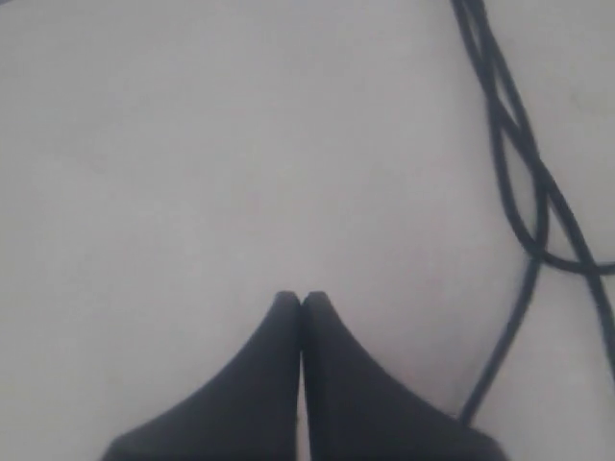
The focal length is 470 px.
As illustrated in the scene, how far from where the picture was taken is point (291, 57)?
365 millimetres

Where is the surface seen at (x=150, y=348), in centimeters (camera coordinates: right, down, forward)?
(-9.8, 8.8, 30.1)

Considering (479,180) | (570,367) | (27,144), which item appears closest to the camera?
(570,367)

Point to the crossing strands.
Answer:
(524, 163)

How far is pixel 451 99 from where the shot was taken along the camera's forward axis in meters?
0.332

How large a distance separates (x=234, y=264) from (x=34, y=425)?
157 millimetres

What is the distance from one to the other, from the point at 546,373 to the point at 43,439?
11.75 inches

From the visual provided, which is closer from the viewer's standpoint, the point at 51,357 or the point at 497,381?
the point at 497,381

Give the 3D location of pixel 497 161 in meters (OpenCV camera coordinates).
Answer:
(0.123, -0.030, 0.305)

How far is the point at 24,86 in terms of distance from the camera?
0.394m

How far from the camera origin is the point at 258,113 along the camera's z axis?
0.352 metres

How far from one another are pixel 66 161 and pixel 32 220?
0.050m

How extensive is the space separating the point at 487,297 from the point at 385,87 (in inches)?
6.33

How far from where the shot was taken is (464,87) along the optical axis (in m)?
0.333

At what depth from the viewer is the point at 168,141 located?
354 millimetres

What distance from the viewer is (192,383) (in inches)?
11.43

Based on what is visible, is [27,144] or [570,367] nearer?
[570,367]

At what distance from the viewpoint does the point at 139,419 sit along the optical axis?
0.943ft
